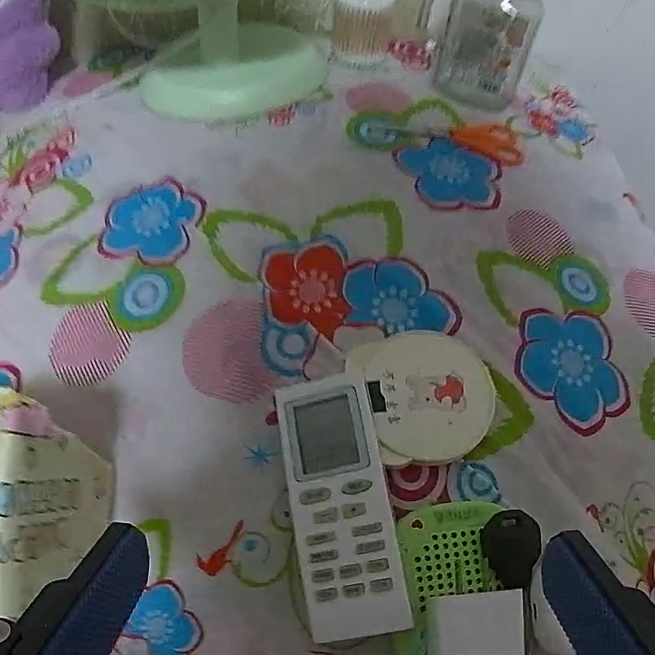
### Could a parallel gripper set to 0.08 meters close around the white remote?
yes

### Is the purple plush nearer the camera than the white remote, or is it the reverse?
white remote

